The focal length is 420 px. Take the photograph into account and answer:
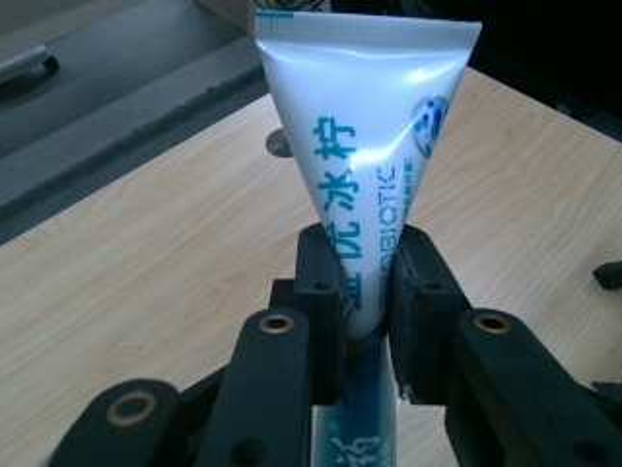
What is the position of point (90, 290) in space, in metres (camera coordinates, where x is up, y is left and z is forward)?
(-0.051, 0.196, 0.377)

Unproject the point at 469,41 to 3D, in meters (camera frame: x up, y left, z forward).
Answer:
(0.038, -0.031, 0.082)

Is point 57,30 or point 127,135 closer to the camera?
point 57,30

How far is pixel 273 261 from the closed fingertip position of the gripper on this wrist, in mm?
273

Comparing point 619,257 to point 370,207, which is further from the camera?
point 619,257

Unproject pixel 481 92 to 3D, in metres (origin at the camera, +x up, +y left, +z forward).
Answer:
(0.167, -0.202, 0.495)

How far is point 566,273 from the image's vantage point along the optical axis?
35.2 cm

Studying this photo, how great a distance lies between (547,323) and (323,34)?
0.327 meters

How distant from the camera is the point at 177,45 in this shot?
1787 mm

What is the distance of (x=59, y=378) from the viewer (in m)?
0.332

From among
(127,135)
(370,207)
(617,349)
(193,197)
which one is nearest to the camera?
(370,207)

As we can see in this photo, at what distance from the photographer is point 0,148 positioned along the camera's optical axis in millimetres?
1484

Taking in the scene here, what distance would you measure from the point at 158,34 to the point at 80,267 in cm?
177.6

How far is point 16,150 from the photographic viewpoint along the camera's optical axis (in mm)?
1474

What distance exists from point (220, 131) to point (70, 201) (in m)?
1.047

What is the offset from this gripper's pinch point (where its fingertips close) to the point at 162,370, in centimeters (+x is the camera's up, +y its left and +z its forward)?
(-10.0, 12.7, 21.7)

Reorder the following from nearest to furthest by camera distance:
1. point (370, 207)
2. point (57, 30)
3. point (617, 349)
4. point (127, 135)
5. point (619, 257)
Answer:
1. point (370, 207)
2. point (617, 349)
3. point (619, 257)
4. point (57, 30)
5. point (127, 135)

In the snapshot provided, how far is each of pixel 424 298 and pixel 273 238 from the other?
325mm

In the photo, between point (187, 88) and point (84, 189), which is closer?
point (84, 189)

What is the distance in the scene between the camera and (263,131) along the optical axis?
0.484 meters

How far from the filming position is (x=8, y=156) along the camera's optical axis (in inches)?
57.43

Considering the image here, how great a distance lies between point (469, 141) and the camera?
1.476ft

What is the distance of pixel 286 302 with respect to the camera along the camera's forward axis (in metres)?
0.083

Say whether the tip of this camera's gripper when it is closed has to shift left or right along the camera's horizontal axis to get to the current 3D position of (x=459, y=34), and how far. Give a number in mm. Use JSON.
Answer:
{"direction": "right", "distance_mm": 18}

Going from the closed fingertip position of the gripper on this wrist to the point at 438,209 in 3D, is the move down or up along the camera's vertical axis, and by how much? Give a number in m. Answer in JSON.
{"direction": "up", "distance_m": 0.031}

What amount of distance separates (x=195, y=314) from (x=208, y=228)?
89mm

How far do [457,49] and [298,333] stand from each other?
0.062 metres
